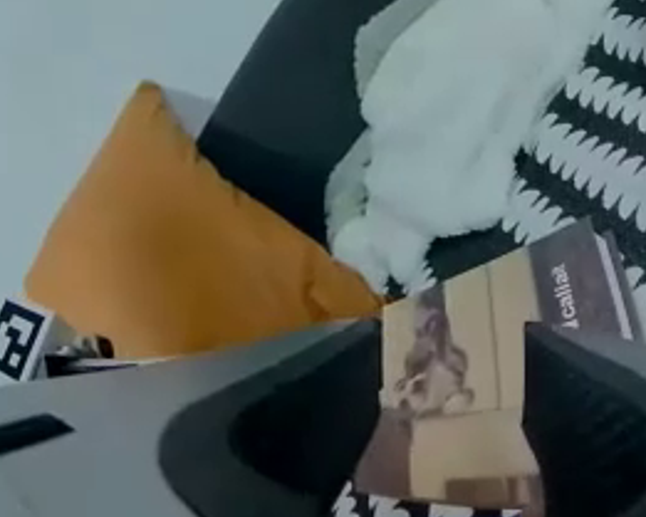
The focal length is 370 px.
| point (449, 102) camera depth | 0.351 m. |
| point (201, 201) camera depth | 0.455 m. |
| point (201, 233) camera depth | 0.452 m. |
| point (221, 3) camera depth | 0.504 m. |
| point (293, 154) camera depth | 0.563 m. |
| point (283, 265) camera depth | 0.429 m. |
